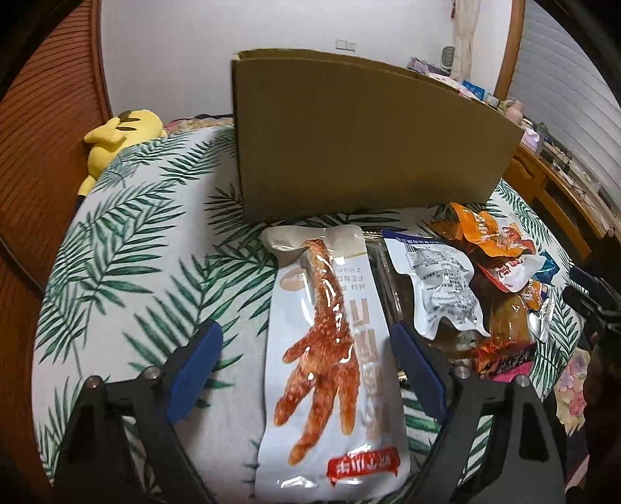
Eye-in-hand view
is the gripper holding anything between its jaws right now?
No, the jaws are open and not holding anything.
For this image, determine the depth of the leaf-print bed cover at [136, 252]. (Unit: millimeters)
156 millimetres.
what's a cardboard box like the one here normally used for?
It's normally used for storing or shipping things.
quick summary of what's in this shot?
A gripper is reaching toward a packaged chicken foot and a pile of assorted wrapped snacks on a leaf-print cover, with a brown cardboard box behind them and a yellow plush off to the left.
